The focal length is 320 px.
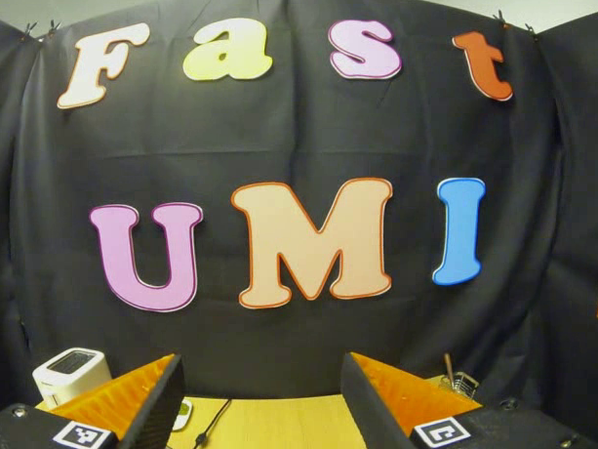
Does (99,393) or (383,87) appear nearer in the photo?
(99,393)

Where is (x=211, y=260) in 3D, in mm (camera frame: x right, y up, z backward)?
(-196, -92, -675)

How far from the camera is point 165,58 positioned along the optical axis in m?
0.69

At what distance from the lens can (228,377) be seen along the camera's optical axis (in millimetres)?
686

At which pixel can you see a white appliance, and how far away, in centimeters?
(71,373), 48.9 centimeters

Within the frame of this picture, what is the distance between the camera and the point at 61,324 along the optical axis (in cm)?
63.8

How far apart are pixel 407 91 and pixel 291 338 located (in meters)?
0.76

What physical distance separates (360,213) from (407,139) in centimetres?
24.7

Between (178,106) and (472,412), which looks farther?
(178,106)

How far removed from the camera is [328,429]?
1.869 feet

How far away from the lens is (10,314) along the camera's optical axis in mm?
588

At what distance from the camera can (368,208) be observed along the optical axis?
0.69 m

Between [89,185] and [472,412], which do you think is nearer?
[472,412]

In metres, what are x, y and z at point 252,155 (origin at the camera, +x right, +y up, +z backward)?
(-0.104, 0.178, -0.687)

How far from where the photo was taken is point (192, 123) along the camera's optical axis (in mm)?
683

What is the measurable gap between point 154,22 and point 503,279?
52.65 inches

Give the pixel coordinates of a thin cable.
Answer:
[201, 437]

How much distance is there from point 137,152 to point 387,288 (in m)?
0.71

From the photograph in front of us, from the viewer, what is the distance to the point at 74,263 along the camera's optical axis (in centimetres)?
65.0
